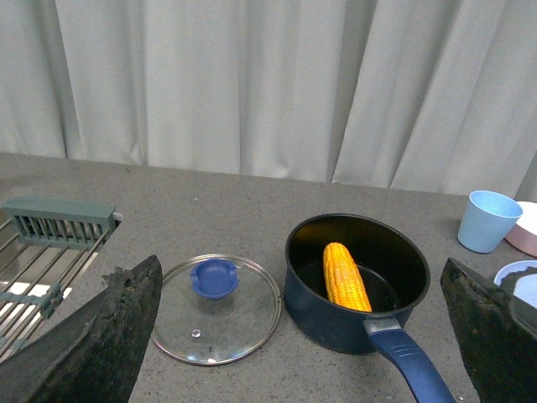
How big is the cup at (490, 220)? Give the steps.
True span ≈ 10.6 cm
Edge pixels: (481, 253), (499, 193)
Span in the image = √((499 − 481)² + (253 − 193)²) = 63 px
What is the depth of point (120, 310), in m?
0.074
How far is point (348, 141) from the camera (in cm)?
64.9
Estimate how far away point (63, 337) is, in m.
0.065
